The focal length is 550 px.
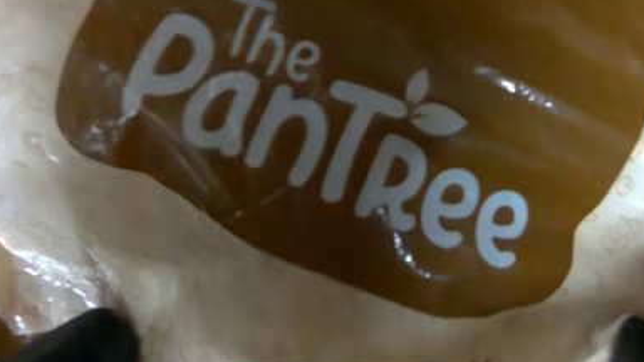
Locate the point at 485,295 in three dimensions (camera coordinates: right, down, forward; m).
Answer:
(0.026, 0.018, 0.084)

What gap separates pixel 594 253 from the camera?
0.08 m

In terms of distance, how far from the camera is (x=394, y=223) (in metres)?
0.08

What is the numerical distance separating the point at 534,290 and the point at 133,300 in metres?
0.06

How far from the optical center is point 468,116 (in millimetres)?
81

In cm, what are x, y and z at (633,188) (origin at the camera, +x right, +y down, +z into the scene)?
(4.7, 0.1, 7.8)

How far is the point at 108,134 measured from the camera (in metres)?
0.09

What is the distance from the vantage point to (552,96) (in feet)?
0.26

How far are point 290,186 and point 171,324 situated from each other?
0.096ft

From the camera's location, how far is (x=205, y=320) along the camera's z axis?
0.09 metres

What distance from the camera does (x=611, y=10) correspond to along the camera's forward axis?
0.242 feet

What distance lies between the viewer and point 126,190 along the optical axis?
86mm

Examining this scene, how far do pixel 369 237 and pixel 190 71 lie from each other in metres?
0.04

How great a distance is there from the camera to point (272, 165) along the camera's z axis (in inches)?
3.23

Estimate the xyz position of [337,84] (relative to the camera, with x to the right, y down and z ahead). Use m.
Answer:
(0.003, -0.014, 0.080)

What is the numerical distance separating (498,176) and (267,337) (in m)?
0.04

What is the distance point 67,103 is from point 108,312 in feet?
0.11

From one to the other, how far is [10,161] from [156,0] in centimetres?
3.3
